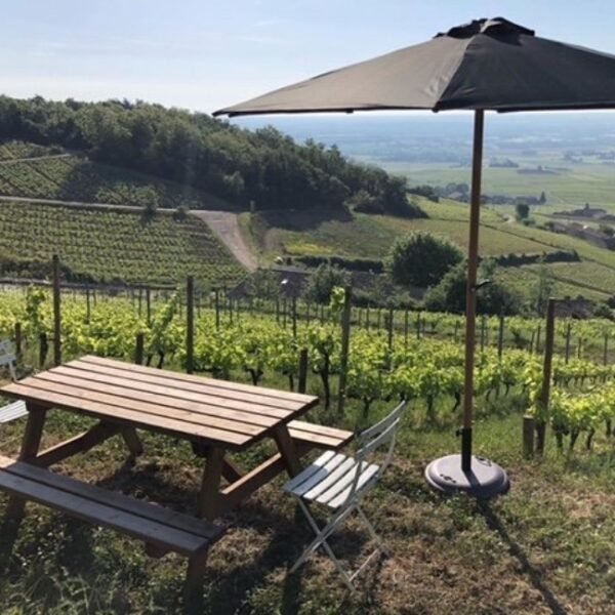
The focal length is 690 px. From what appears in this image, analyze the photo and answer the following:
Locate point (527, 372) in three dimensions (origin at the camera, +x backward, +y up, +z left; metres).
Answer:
(-6.61, -0.63, -2.12)

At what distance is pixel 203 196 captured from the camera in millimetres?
68312

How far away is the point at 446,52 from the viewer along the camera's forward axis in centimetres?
319

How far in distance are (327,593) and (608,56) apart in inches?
108

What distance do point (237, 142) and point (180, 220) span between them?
17.4 meters

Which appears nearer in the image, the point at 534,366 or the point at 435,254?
the point at 534,366

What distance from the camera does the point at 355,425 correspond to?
5.11 m

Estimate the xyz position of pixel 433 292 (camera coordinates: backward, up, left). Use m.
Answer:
(-42.03, 0.91, -7.69)

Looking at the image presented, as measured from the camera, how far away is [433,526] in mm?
3441

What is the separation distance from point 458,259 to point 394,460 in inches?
1955

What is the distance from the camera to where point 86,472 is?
4.14m

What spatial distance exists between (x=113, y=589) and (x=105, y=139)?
73.0 meters

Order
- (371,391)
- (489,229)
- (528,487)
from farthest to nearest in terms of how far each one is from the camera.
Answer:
(489,229)
(371,391)
(528,487)

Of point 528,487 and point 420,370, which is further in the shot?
point 420,370

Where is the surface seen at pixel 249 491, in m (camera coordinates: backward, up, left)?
(-3.38, -0.91, 0.29)

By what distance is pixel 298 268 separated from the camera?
178 ft

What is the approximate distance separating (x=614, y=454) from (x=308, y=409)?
304 centimetres

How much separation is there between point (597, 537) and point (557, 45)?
2.39 meters

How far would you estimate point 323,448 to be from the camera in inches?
144

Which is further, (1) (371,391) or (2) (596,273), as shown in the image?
(2) (596,273)

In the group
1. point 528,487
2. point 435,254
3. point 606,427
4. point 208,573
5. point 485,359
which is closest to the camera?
point 208,573

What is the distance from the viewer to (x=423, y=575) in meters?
3.08

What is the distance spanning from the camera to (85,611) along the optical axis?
2854mm
